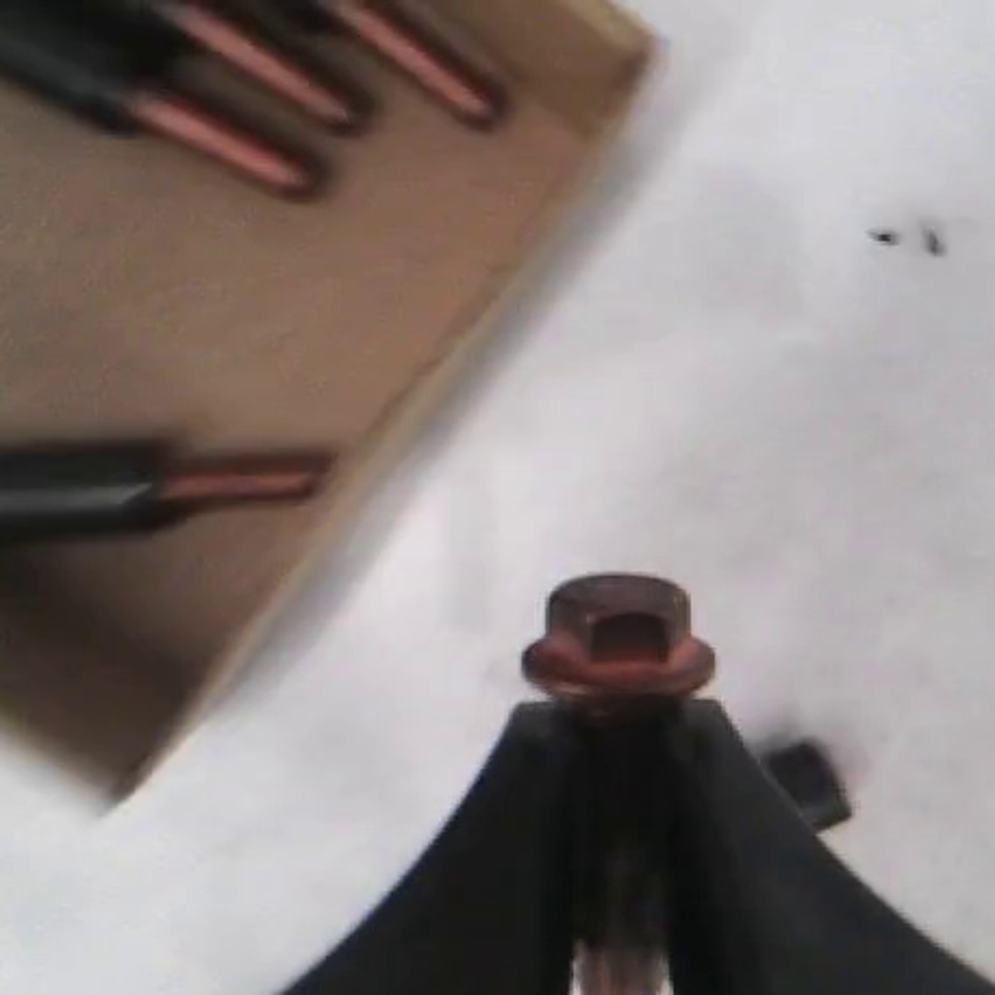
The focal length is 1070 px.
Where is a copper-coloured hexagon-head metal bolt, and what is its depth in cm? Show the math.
Position in the image: (620, 646)
Edges: (542, 639), (698, 639)
Span in pixels = 698 - 542 = 156 px
Real span: about 1.6 cm
Depth = focal length * real span / span in pixels = 1070 * 1.6 / 156 = 11.0 cm
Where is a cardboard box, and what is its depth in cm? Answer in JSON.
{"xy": [105, 287], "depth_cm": 22.6}
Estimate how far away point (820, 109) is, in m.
0.229
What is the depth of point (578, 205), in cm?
22.9
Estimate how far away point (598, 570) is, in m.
0.236
